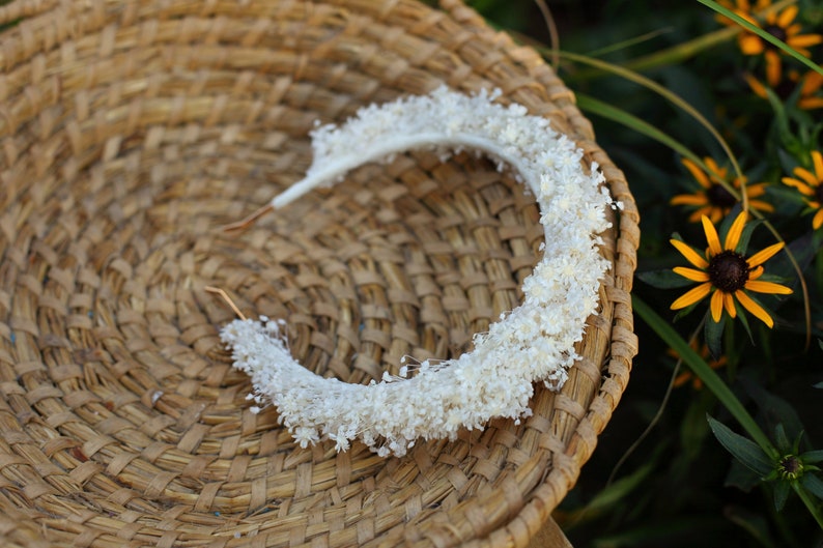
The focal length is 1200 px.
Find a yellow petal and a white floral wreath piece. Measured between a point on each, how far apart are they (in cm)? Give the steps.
Yellow petal: at (767, 288), depth ≈ 54.8 cm
White floral wreath piece: at (504, 340), depth ≈ 53.2 cm
Difference across the image ≈ 12.4 cm
Depth difference = 54.8 - 53.2 = 1.6 cm
Total distance = √(difference across the image² + depth difference²) = √(12.4² + 1.6²) = 12.5 cm
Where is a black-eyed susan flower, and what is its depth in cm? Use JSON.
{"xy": [727, 274], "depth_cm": 54.7}
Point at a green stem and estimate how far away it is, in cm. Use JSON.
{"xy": [704, 374], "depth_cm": 58.7}
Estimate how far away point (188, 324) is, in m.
0.63
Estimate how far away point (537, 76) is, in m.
0.63
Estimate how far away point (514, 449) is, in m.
0.53
